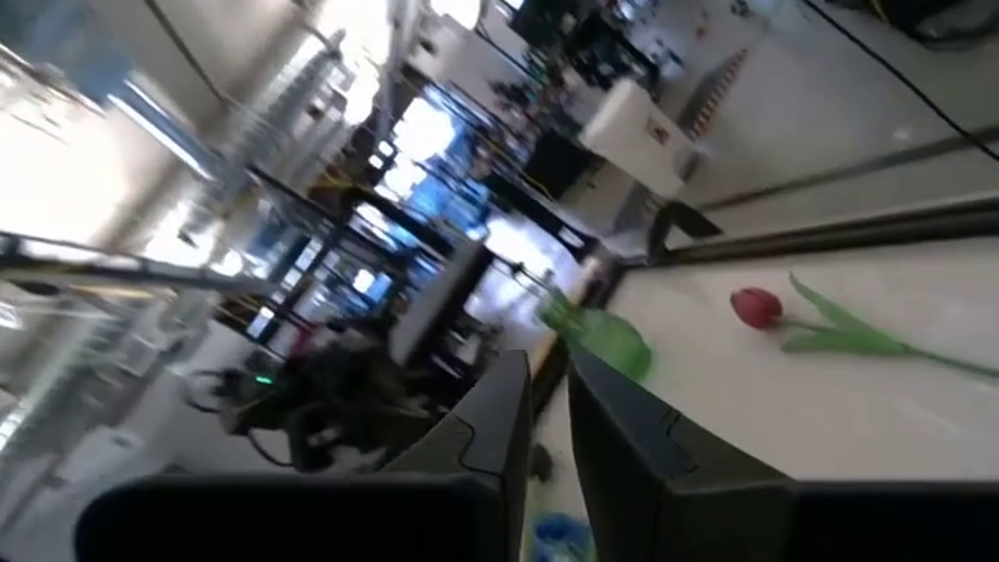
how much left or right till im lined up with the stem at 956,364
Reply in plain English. It comes to 25.1 cm to the right.
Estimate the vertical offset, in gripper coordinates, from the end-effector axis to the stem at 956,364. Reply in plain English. In the end effector's frame, the vertical correction needed to align with the stem at 956,364 is 9.1 cm down.
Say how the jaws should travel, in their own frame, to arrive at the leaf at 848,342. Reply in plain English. It's 23.5 cm to the right, 11.1 cm down and 22.7 cm forward in the gripper's frame.
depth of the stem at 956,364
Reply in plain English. Its depth is about 29.1 cm.
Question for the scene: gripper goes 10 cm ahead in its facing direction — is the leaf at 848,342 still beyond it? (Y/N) Y
